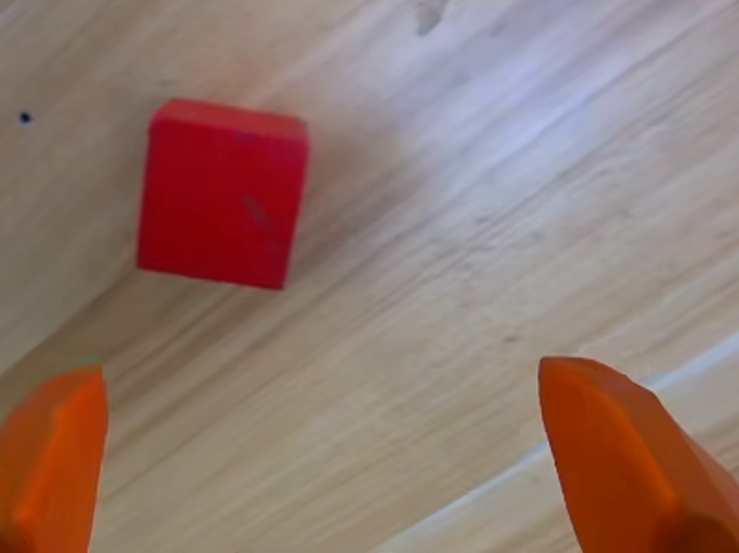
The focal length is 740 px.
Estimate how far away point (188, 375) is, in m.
0.250
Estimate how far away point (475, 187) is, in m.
0.223
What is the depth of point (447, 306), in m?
0.239
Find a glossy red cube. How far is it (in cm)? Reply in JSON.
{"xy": [226, 192], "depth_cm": 18.3}
